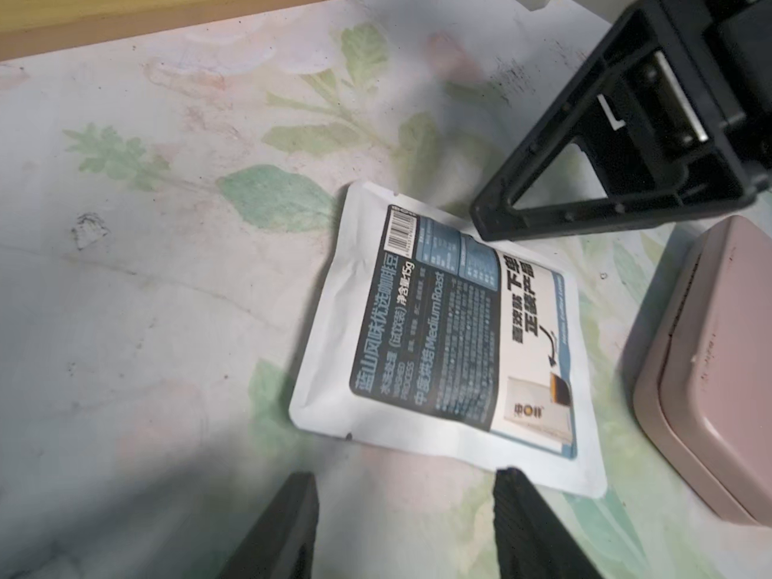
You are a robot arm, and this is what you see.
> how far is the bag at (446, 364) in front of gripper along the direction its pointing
The bag at (446, 364): 0.053 metres.
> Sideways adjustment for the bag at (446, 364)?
Close to 0.016 metres right.
